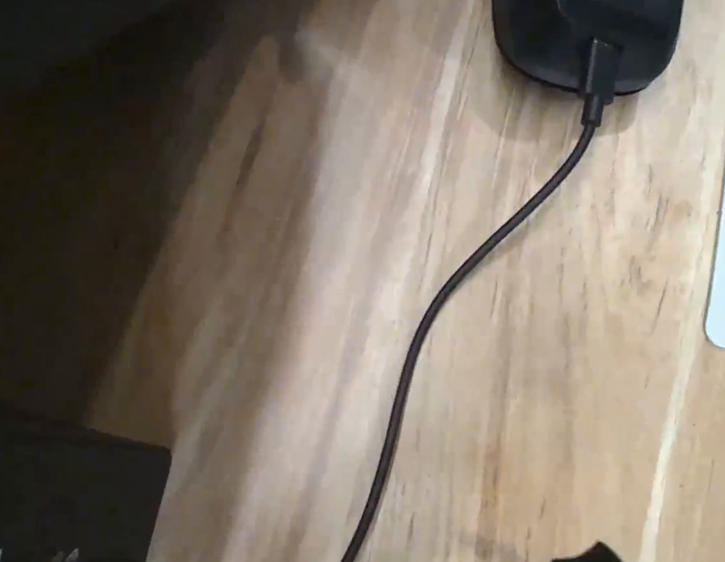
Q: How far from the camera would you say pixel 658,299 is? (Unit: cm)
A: 20.5 cm
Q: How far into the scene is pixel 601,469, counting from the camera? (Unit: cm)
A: 18.9 cm
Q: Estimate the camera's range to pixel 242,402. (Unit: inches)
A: 7.8 in
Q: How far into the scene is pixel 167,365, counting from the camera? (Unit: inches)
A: 8.0 in
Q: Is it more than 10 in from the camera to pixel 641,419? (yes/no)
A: no
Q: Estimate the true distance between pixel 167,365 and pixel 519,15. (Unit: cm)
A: 15.7 cm
